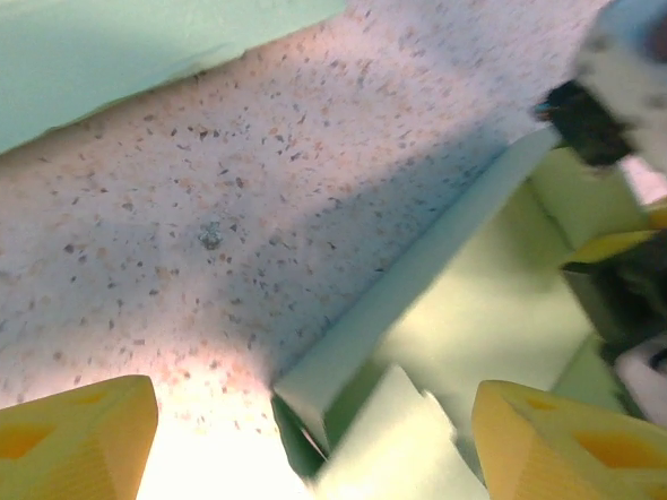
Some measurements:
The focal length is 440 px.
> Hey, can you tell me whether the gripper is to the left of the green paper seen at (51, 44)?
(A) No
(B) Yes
(A)
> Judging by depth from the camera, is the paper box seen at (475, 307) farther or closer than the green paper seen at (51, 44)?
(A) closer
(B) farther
(B)
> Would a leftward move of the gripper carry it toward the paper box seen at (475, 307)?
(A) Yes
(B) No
(B)
